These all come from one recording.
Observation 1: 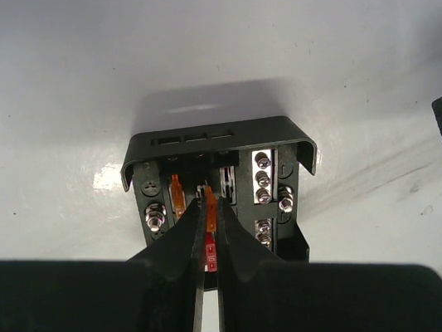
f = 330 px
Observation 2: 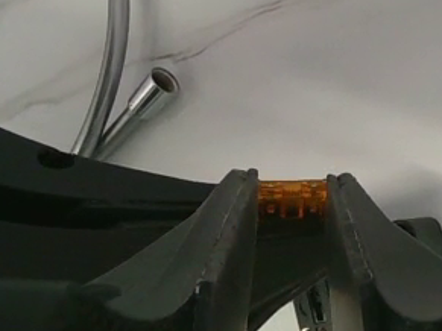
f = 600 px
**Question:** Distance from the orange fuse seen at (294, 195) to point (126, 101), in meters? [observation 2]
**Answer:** Roughly 0.303m in a straight line.

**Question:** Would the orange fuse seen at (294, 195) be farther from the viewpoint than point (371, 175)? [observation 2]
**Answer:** no

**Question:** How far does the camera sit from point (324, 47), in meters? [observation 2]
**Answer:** Point (324, 47) sits about 0.325m away.

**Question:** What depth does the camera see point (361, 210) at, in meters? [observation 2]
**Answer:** 0.112m or so.

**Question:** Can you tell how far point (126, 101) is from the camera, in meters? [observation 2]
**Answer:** Roughly 0.433m from the viewpoint.

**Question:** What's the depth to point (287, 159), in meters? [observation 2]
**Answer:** Approximately 0.340m.

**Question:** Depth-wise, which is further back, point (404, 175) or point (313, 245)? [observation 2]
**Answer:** Point (404, 175) lies farther out.

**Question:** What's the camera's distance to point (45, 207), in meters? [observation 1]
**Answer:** It's about 0.182m away.

